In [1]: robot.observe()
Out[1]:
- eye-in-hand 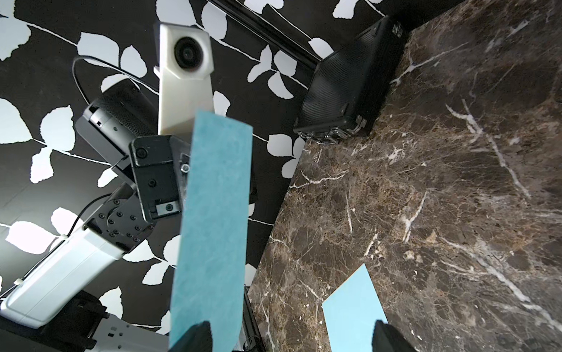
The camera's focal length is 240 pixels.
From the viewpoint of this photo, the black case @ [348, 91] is 48.7 cm away.
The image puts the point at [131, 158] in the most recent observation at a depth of 18.4 cm.
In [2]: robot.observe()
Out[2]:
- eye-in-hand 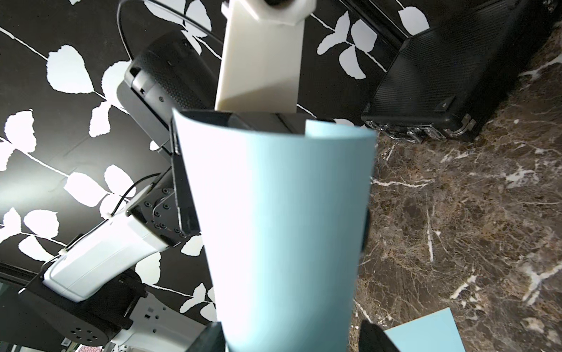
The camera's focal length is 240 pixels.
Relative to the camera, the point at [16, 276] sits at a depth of 63.6 cm.
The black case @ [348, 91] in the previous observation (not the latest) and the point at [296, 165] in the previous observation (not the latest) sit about 31.6 cm from each other.
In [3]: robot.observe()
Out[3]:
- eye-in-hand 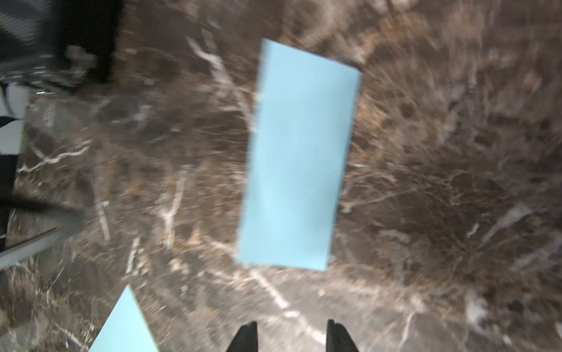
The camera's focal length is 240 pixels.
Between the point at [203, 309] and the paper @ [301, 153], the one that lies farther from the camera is the point at [203, 309].
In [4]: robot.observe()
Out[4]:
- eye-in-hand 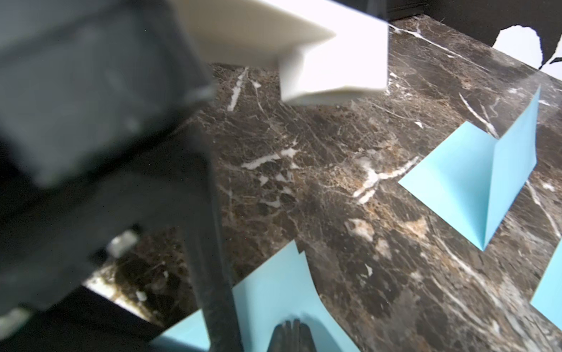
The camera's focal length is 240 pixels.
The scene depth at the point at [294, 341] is 7.7 cm.
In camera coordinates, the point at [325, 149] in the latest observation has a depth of 17.2 cm.
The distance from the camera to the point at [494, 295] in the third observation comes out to 11.1 cm.
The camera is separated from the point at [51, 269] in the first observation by 28.2 cm.
